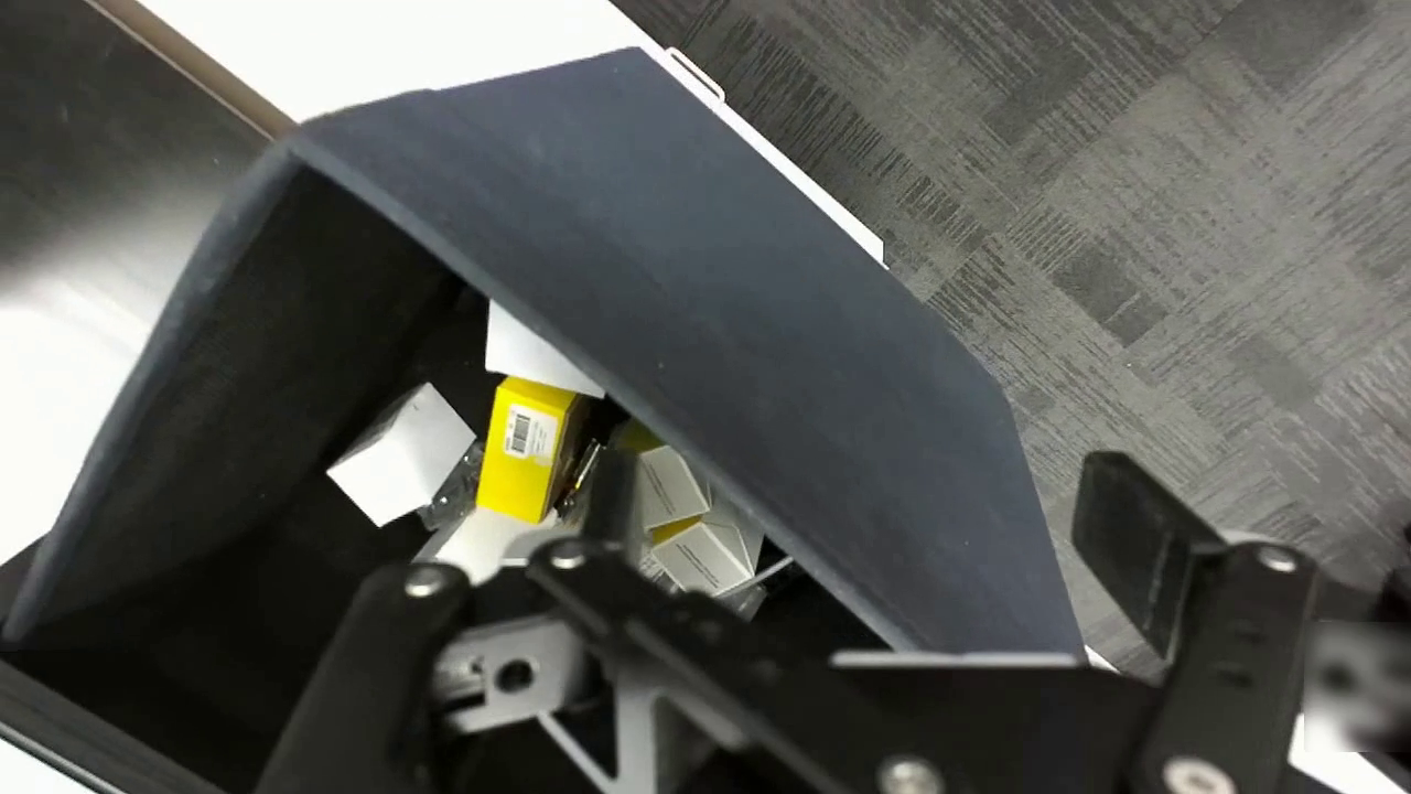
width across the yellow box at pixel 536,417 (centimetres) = 6
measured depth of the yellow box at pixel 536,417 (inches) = 20
